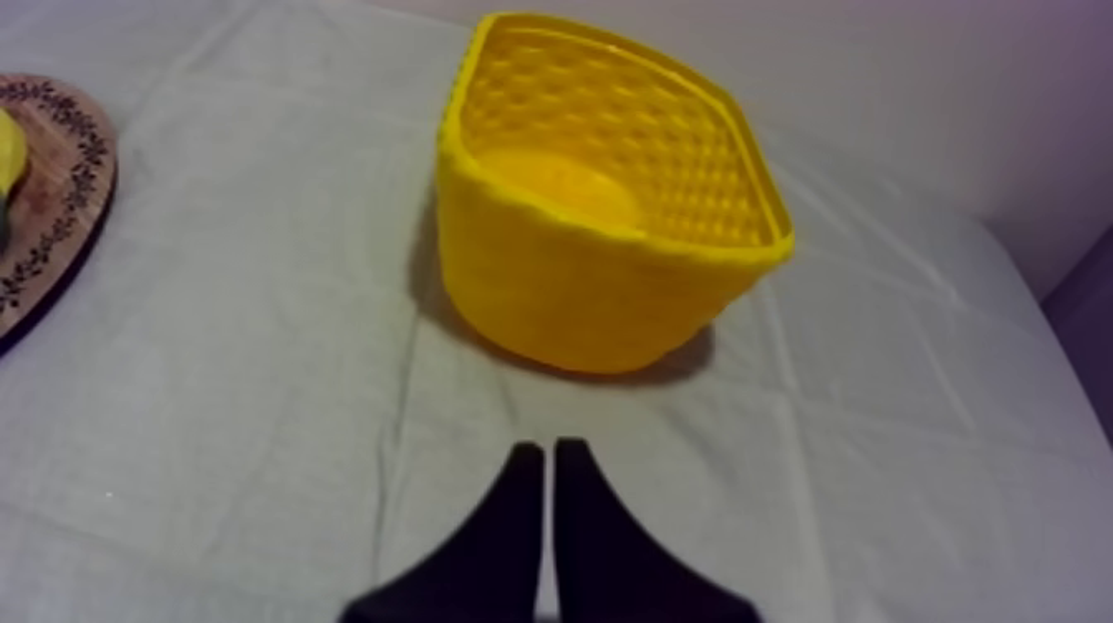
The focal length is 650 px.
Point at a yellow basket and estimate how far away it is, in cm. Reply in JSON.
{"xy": [563, 290], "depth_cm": 26.8}
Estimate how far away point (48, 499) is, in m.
0.187
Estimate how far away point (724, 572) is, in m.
0.278
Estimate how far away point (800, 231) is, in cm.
50.6
